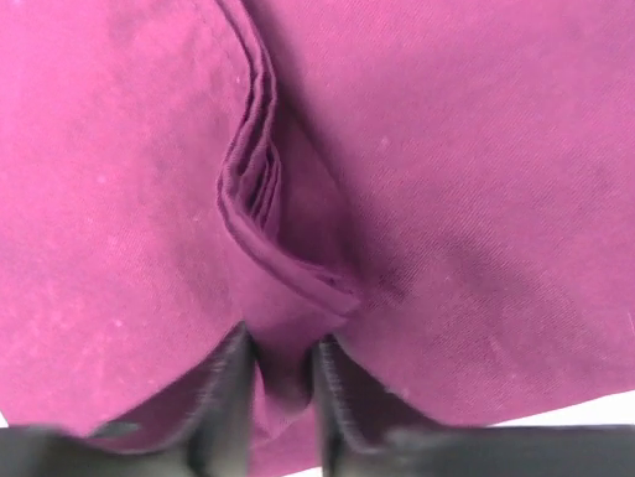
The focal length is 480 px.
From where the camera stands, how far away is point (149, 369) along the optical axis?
16.8cm

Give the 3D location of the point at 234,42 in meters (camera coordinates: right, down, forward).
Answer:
(-0.022, -0.052, 0.129)

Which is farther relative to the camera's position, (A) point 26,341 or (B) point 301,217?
(A) point 26,341

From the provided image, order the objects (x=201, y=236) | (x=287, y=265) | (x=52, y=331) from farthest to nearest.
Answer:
(x=52, y=331), (x=201, y=236), (x=287, y=265)

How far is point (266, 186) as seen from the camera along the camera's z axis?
0.433 ft

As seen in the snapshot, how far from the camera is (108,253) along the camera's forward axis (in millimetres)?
159

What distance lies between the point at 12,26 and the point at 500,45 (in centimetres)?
14.3

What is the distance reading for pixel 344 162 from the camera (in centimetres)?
13.6

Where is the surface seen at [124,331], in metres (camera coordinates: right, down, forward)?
(-0.067, 0.032, 0.167)

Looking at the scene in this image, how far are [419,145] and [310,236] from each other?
0.039 m

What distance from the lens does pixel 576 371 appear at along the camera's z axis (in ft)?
0.459

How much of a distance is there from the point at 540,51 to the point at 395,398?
3.65 inches

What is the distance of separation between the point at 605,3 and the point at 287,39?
7.9cm

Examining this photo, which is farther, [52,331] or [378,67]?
[52,331]

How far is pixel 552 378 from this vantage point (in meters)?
0.141

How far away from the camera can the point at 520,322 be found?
13.7 centimetres

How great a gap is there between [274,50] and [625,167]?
9.7 cm

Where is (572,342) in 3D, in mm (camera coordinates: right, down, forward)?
(73, 30, 137)

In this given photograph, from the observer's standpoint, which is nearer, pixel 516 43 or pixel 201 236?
pixel 516 43

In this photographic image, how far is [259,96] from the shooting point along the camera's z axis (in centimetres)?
12.9

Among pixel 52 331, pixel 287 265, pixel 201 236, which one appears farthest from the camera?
pixel 52 331

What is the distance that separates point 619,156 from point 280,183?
89 millimetres

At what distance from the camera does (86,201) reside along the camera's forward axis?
15.6 cm
